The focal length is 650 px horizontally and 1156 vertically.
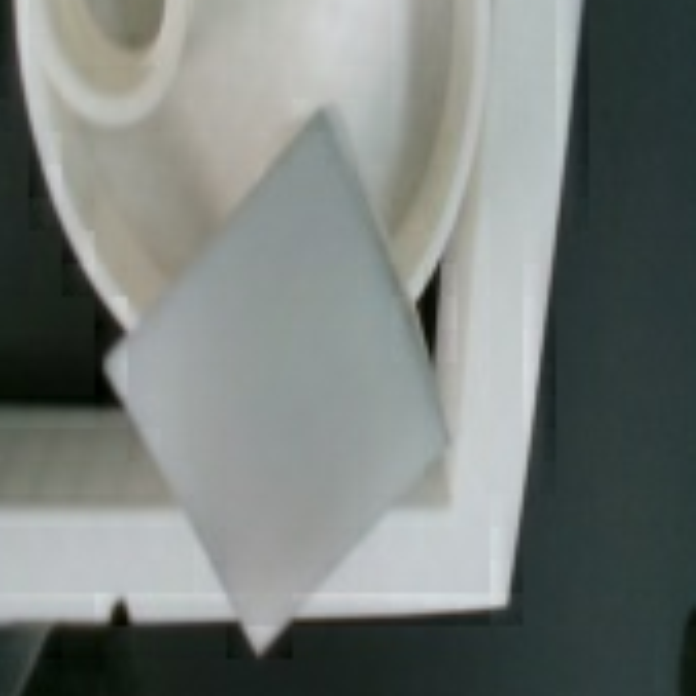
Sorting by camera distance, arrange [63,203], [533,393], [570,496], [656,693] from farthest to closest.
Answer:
[656,693] → [570,496] → [533,393] → [63,203]

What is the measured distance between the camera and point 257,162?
0.570 feet

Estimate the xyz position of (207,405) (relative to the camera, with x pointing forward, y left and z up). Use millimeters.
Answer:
(93, 20, -5)

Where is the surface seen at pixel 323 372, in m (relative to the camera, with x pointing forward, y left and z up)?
(0.093, 0.004, -0.002)

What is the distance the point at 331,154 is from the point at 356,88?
86mm

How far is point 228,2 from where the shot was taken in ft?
0.537

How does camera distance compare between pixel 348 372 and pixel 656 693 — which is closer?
pixel 348 372

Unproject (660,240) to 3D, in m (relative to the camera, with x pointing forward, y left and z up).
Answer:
(0.199, -0.097, 0.019)

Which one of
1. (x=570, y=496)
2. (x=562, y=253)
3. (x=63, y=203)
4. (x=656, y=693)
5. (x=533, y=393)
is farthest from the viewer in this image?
(x=656, y=693)

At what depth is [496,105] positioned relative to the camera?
152mm

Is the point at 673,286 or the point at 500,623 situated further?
the point at 500,623

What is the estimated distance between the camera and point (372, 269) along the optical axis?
0.296ft

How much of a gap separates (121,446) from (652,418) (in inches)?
6.60

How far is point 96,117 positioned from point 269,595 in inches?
3.15

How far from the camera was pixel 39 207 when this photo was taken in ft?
0.585

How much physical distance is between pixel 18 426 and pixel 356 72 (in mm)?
112

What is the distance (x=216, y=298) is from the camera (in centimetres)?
9.0

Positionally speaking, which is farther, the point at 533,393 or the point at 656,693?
the point at 656,693

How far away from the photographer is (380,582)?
183 millimetres

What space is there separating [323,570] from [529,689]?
0.537ft

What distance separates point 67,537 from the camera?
0.171 meters

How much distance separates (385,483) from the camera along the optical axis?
98 millimetres
